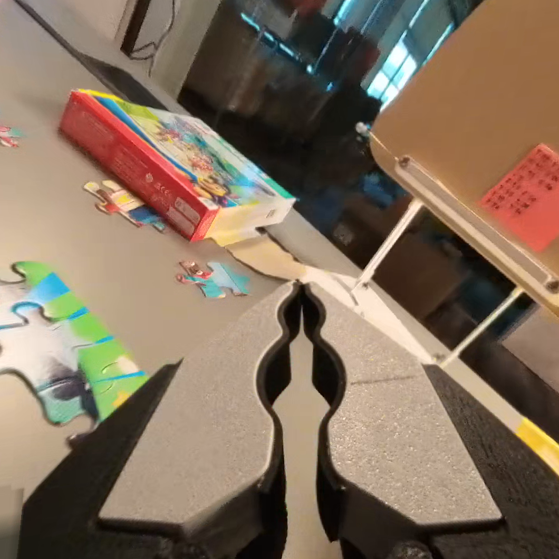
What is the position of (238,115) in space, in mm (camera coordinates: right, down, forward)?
(-353, -1471, 4154)

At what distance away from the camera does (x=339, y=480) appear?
0.220 ft

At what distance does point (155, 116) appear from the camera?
527 mm

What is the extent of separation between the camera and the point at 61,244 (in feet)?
1.02

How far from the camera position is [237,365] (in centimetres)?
9.5

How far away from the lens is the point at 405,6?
4.90 metres

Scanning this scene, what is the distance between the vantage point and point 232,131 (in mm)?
4035

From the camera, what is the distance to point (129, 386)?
239 mm

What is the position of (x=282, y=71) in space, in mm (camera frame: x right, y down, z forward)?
(58, -1897, 4213)

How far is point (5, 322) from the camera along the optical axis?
0.761ft

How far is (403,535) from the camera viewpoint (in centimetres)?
6.0

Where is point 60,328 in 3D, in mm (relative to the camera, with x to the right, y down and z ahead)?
(-124, 30, 249)
